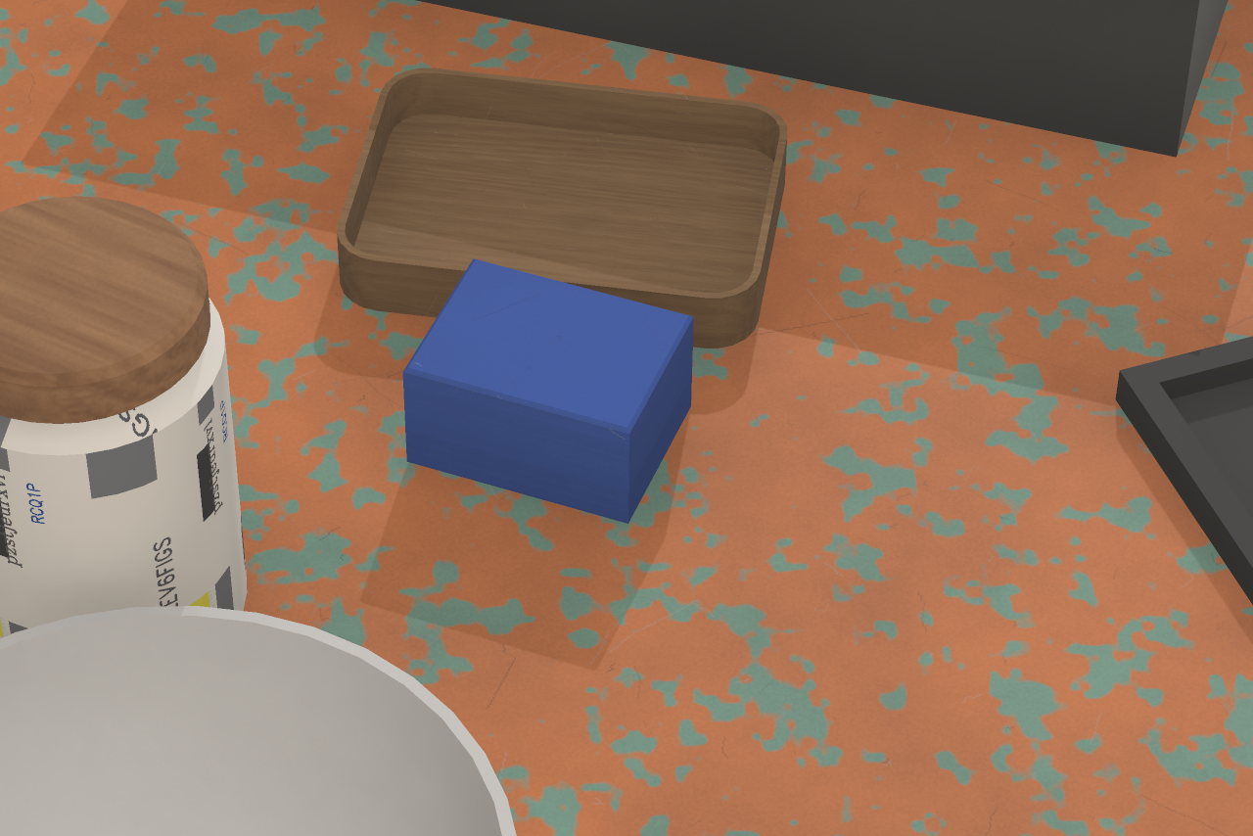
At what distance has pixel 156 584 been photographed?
837 mm

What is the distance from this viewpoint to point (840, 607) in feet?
2.91

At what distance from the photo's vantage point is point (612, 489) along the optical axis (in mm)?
900

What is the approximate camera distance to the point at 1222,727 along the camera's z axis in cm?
86.2

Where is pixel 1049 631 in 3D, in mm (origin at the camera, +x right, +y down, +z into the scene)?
(101, 51, 883)

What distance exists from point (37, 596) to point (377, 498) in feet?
0.35

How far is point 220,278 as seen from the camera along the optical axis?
971 millimetres

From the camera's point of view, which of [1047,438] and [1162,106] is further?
[1162,106]

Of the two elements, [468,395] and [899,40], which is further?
[899,40]

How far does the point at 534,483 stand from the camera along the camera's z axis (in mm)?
909

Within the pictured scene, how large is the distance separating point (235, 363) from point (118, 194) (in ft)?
0.25

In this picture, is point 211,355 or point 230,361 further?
point 230,361

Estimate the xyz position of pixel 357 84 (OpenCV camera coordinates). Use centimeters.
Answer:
(-7.5, -9.3, 103.0)

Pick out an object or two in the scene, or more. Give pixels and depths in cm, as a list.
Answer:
- block (548, 390): 89.4 cm
- tray (565, 195): 99.2 cm

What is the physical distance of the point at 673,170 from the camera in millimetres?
999

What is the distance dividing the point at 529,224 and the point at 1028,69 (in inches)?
5.67

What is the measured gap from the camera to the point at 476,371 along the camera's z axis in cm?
89.9

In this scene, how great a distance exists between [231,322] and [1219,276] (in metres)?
0.26
